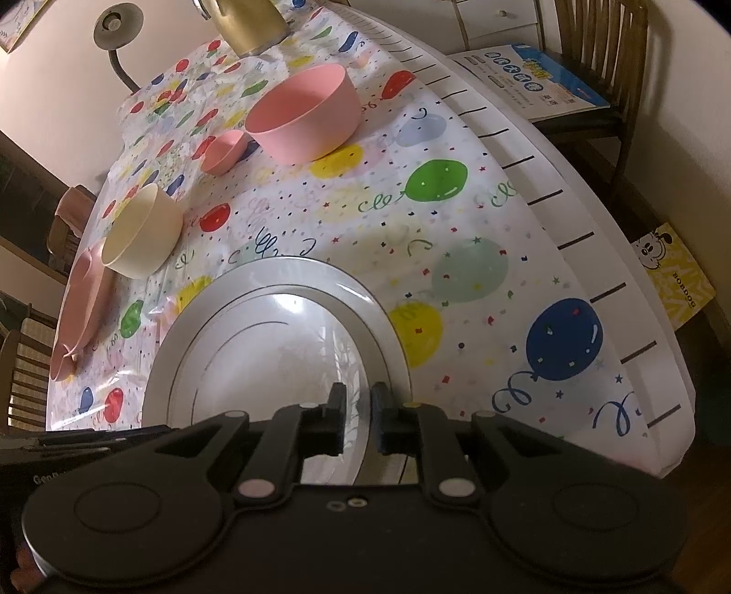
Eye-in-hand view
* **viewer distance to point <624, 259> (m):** 0.16
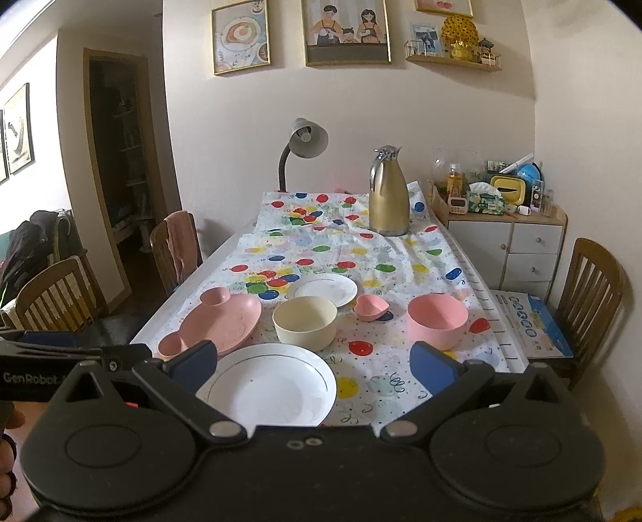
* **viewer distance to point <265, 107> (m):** 1.22
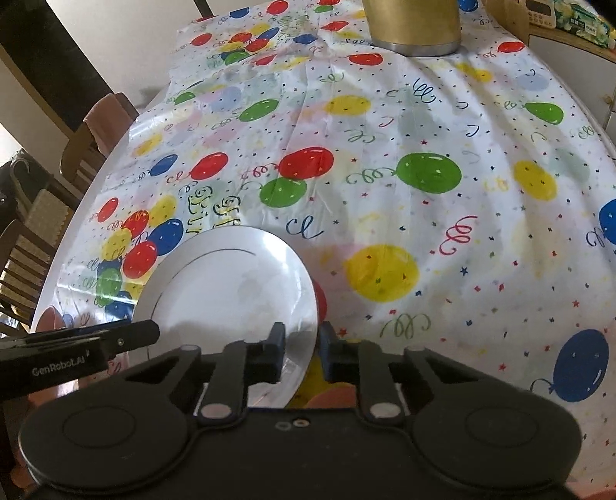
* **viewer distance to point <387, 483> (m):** 0.04
